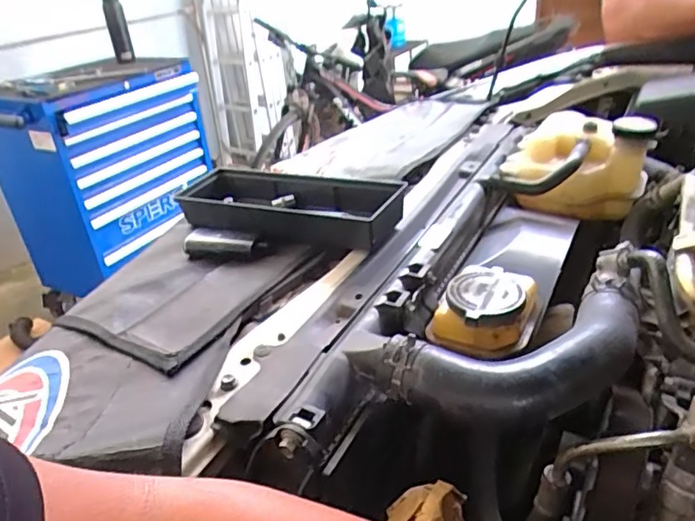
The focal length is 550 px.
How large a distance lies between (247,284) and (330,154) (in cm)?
38.8

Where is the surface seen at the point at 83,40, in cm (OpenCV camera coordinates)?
(-90.8, -75.6, 188.8)

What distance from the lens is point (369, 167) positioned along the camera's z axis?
79.2 cm

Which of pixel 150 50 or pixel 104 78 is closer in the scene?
pixel 104 78

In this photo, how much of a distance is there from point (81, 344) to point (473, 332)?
1.157ft

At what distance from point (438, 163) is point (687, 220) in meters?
0.371

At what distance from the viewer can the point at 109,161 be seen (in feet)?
6.109

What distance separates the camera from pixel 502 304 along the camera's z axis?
1.469 feet

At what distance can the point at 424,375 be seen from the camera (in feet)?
1.327

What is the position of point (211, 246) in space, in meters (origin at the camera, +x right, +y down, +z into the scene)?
(-0.152, -0.015, 0.616)

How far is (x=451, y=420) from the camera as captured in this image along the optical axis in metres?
0.454

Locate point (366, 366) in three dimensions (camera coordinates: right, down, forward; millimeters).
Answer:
(15, 83, 431)

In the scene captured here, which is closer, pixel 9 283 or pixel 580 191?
pixel 580 191

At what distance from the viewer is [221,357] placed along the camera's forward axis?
470 millimetres

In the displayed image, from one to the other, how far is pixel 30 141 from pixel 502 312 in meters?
1.476

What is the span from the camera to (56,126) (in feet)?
5.067

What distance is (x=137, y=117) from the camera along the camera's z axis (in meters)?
1.905

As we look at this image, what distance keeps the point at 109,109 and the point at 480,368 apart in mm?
1776

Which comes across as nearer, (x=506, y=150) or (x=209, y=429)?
(x=209, y=429)

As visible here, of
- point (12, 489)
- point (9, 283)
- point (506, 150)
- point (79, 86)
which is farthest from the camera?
point (9, 283)

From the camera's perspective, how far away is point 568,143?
71.0 cm

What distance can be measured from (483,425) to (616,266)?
0.197 m

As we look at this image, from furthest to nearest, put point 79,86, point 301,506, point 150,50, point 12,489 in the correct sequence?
point 150,50
point 79,86
point 301,506
point 12,489
